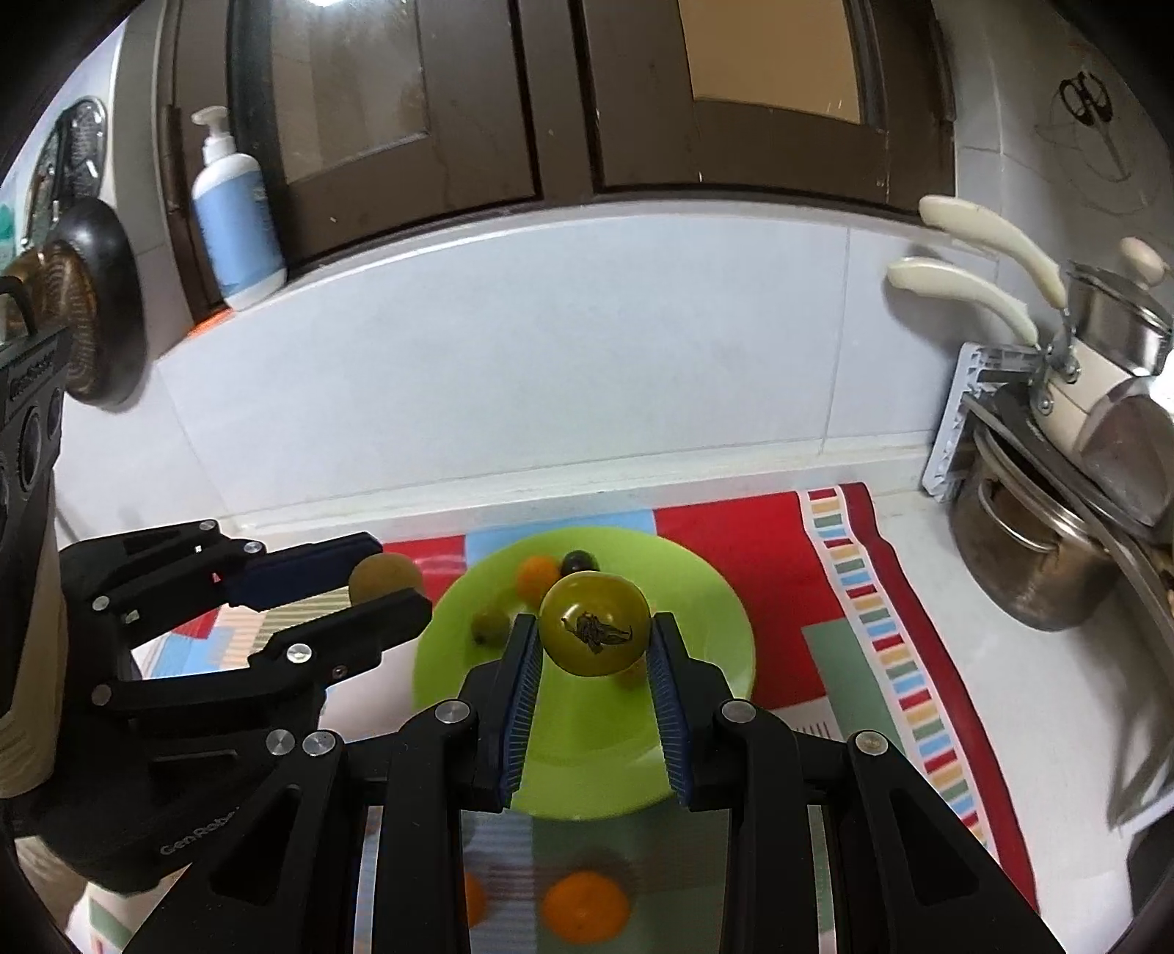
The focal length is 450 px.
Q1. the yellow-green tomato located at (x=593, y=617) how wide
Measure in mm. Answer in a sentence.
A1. For the yellow-green tomato located at (x=593, y=617), the width is 28 mm.

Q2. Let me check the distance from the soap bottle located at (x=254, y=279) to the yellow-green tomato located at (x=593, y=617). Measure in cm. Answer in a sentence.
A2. The distance from the soap bottle located at (x=254, y=279) to the yellow-green tomato located at (x=593, y=617) is 35.8 cm.

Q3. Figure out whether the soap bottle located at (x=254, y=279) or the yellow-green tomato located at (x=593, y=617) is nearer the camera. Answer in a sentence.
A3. Depth-wise, of the yellow-green tomato located at (x=593, y=617) and the soap bottle located at (x=254, y=279), the nearer is the yellow-green tomato.

